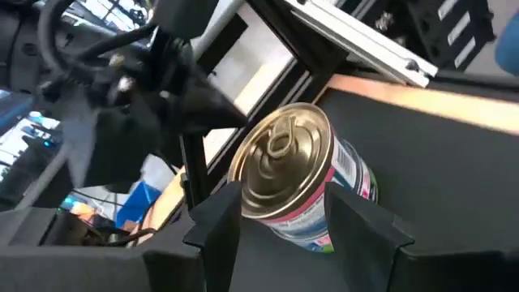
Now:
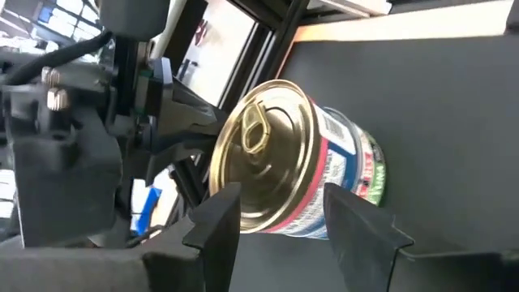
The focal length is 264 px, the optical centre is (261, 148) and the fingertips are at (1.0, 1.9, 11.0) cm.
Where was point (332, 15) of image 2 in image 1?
[369, 72]
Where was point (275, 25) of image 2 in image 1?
[313, 67]
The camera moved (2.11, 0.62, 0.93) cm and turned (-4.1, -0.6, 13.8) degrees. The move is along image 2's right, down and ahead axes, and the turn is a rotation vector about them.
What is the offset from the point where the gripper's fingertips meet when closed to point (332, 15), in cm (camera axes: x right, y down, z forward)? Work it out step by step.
Same point in image 1: (369, 72)
Lens distortion: small
Without the rotation = (369, 72) rotated by (4.1, 0.6, -13.8) degrees = (351, 26)
Shift in x = 351 - 332 = 19 px
Pixels from centre = 351 - 261 = 90 px
Depth = (focal length * move right - pixels from centre * move ahead) / shift = (264 * 2.11 - 90 * 0.93) / 19 = (557.04 - 83.7) / 19 = 473.34 / 19 = 24.9 cm
Right of the camera ≈ 6.7 cm
Down from the camera ≈ -12.7 cm
Offset = (right, down, depth) - fingertips = (6.7, -12.7, 24.9) - (1.0, 1.9, 11.0) = (5.7, -14.6, 13.9) cm
Between the fingers? no
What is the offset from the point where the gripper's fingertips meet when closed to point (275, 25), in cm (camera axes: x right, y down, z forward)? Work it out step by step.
Same point in image 1: (313, 67)
Lens distortion: small
Without the rotation = (313, 67) rotated by (4.1, 0.6, -13.8) degrees = (294, 35)
Shift in x = 294 - 275 = 19 px
Pixels from centre = 294 - 261 = 33 px
Depth = (focal length * move right - pixels from centre * move ahead) / shift = (264 * 2.11 - 33 * 0.93) / 19 = (557.04 - 30.69) / 19 = 526.35 / 19 = 27.7 cm
Right of the camera = (x - centre x) * depth / focal length = (275 - 261) * 27.7 / 264 = 1.5 cm
Down from the camera = (y - centre y) * depth / focal length = (25 - 148) * 27.7 / 264 = -12.9 cm
Offset = (right, down, depth) - fingertips = (1.5, -12.9, 27.7) - (1.0, 1.9, 11.0) = (0.5, -14.8, 16.7) cm
Between the fingers? no
